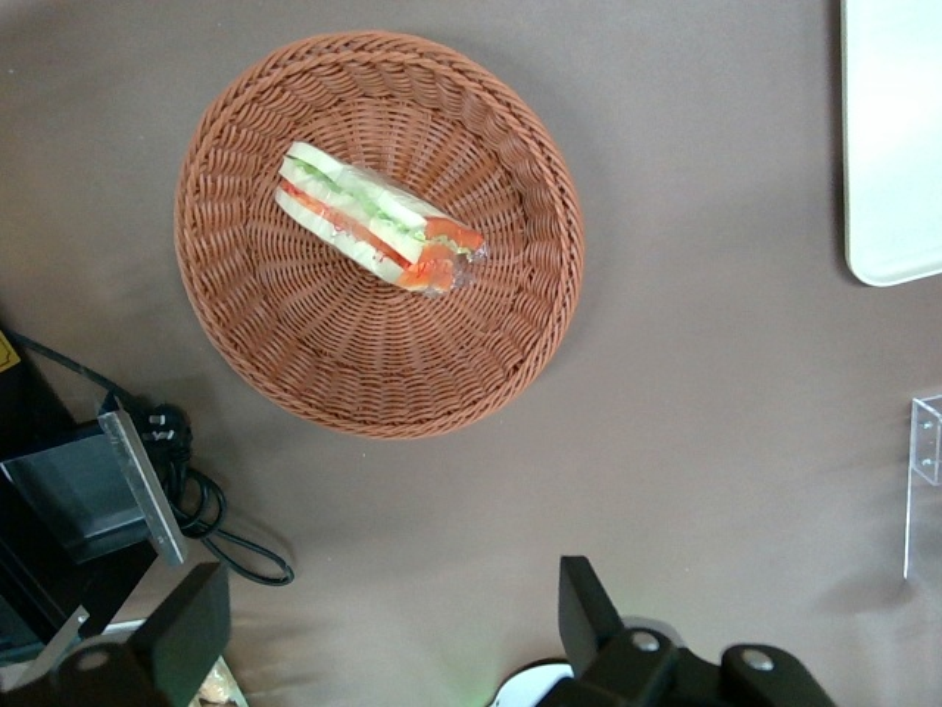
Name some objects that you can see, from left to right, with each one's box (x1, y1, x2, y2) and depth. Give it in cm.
- brown wicker basket: [175, 32, 583, 437], 48.5 cm
- wrapped sandwich: [275, 143, 486, 295], 34.2 cm
- white tray: [842, 0, 942, 286], 39.8 cm

